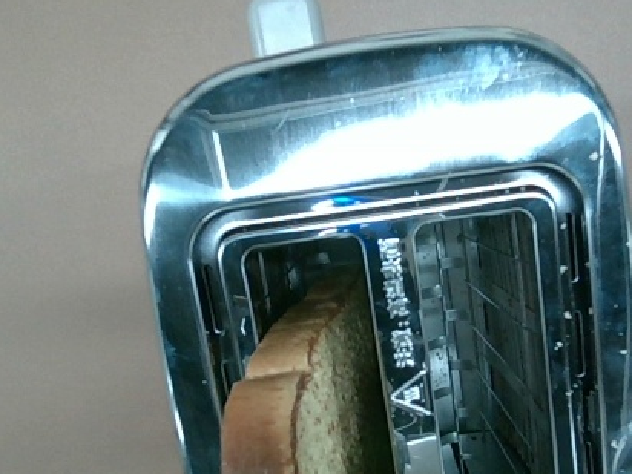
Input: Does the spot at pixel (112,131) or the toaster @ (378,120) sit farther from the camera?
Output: The spot at pixel (112,131).
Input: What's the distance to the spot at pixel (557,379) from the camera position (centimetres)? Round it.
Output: About 18 cm.
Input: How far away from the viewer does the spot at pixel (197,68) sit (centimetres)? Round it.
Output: About 36 cm.
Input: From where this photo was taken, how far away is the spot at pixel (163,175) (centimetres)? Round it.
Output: About 18 cm.
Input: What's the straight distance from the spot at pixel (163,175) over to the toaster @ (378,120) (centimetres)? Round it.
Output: About 7 cm.
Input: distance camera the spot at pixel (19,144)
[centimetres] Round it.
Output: About 37 cm.
